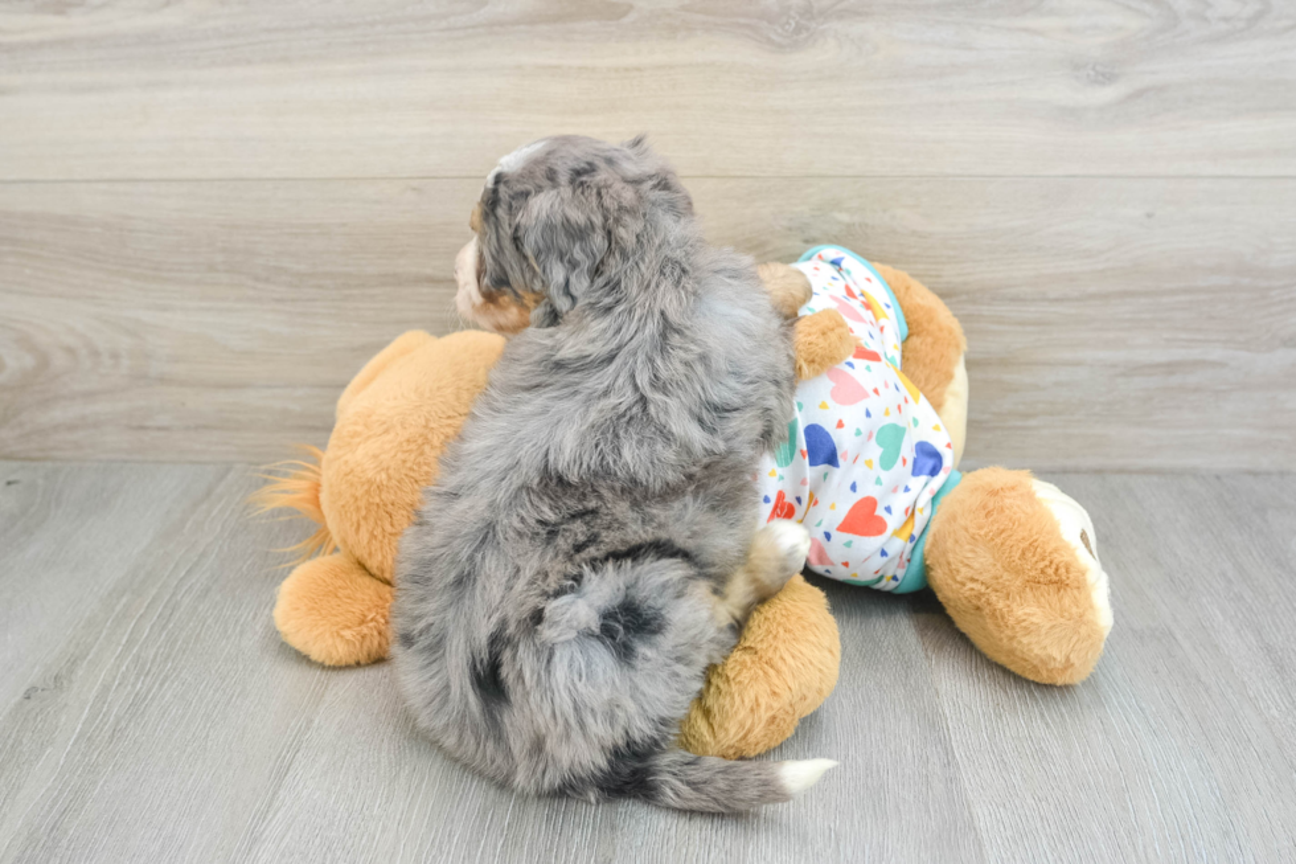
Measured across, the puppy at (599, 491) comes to 16.2 centimeters.
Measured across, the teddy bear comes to 24.9 centimeters.
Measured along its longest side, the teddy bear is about 42.0 centimeters.
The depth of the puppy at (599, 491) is 55.2 centimeters.
